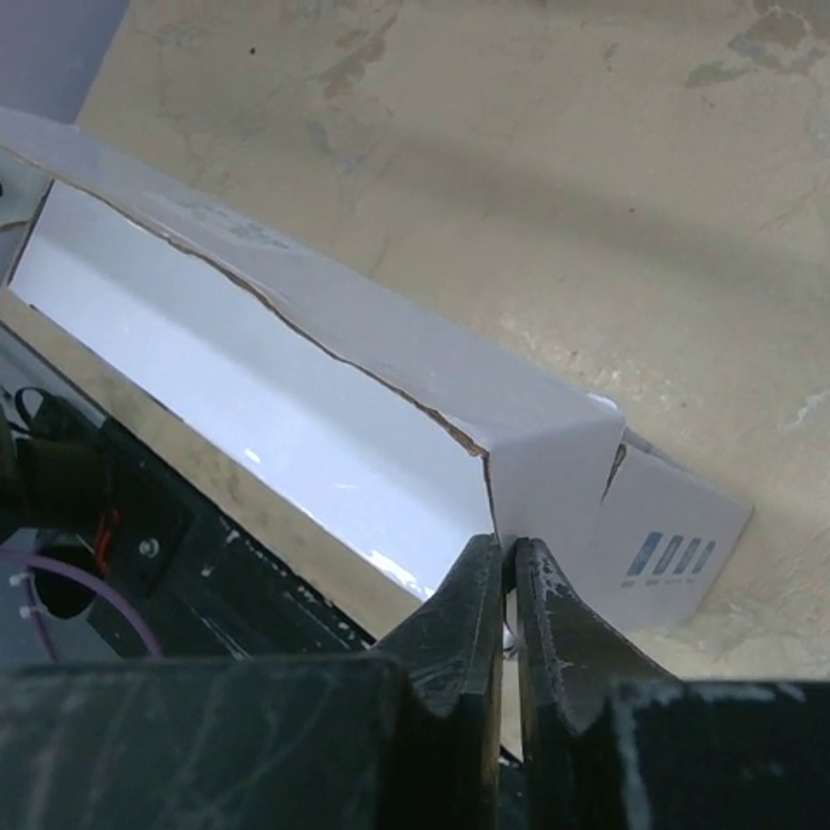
teleop check: sideways distance from claw to the box at (x=419, y=440)? I need it in cm. Answer in a sentence.
The off-center distance of the box at (x=419, y=440) from the gripper centerline is 2.4 centimeters left.
Measured only along the gripper's pointing direction, how far away from the fingertips is the box at (x=419, y=440)? I need it in cm. Answer in a sentence.
Measured along the approach axis, the fingertips are short of the box at (x=419, y=440) by 4.6 centimeters.
